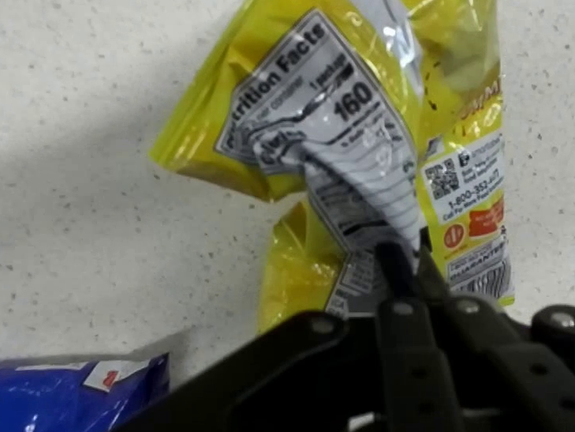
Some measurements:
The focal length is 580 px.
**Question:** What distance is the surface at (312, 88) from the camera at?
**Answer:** 13.5 cm

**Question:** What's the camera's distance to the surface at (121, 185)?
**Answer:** 24.9 cm

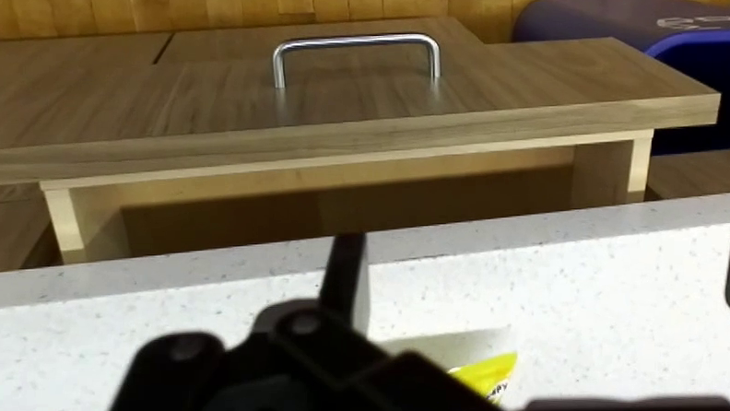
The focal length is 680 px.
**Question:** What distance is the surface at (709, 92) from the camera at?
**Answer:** 39.0 cm

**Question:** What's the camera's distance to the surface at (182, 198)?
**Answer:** 50.2 cm

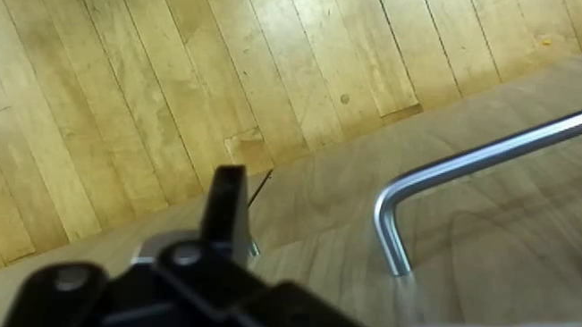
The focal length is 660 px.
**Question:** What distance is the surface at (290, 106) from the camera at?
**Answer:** 95.3 cm

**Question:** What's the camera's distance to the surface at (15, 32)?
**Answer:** 99.6 cm

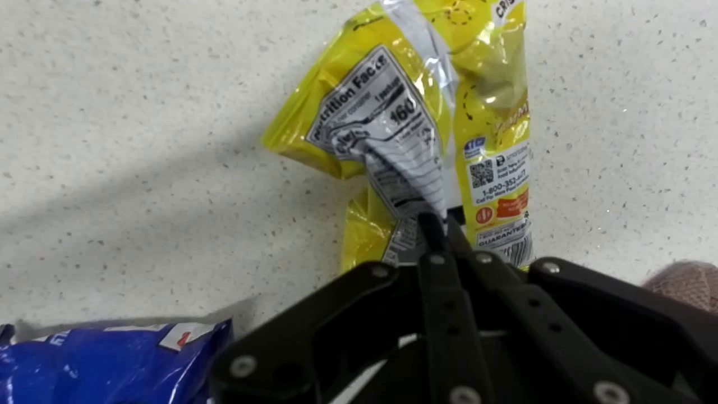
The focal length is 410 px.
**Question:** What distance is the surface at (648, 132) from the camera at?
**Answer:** 22.0 cm

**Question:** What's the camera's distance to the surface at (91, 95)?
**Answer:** 18.8 cm

